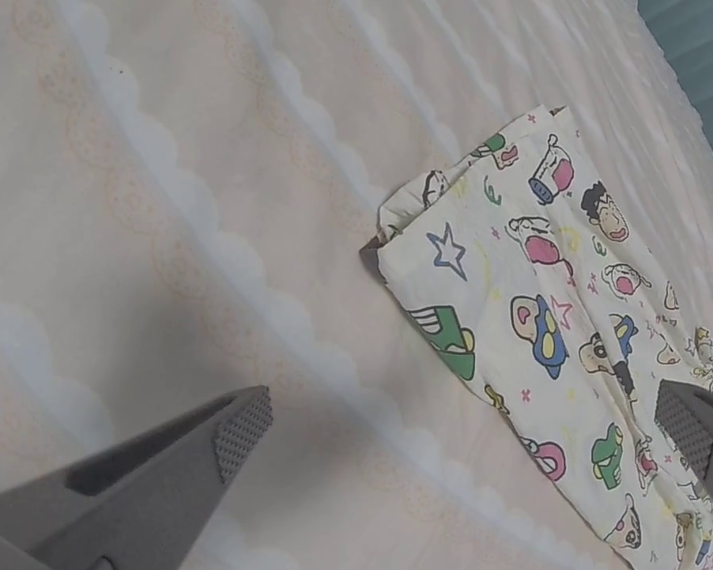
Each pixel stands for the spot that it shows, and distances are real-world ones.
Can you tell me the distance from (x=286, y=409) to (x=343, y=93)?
15.5cm

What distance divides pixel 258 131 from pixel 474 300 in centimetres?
12.7

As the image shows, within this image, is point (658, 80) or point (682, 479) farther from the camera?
point (658, 80)

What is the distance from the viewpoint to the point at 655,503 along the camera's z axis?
0.302 m

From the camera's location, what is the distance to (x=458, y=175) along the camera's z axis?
0.762 ft

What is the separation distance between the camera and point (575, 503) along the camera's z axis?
0.230 meters

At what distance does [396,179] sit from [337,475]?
144mm

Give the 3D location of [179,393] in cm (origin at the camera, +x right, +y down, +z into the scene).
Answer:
(-6.2, 3.9, 14.5)

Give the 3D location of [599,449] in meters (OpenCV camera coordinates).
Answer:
(0.156, 0.120, 0.244)

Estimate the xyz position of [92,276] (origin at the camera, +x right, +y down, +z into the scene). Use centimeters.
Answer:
(-9.0, 0.1, 13.5)

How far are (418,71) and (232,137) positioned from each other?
0.137m

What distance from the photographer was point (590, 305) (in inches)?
9.89

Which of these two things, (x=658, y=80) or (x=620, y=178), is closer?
(x=620, y=178)

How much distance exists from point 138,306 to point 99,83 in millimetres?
86

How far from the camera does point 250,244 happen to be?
0.167m

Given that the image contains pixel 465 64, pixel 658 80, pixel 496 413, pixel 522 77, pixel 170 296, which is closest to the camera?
pixel 170 296

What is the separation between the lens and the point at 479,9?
294 millimetres

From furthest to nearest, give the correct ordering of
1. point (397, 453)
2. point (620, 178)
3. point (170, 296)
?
point (620, 178)
point (397, 453)
point (170, 296)

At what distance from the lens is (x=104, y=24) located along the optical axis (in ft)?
0.462

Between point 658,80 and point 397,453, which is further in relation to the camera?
point 658,80

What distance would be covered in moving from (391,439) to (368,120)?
0.522ft

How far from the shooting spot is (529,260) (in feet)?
0.779

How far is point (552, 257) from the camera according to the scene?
0.250 metres
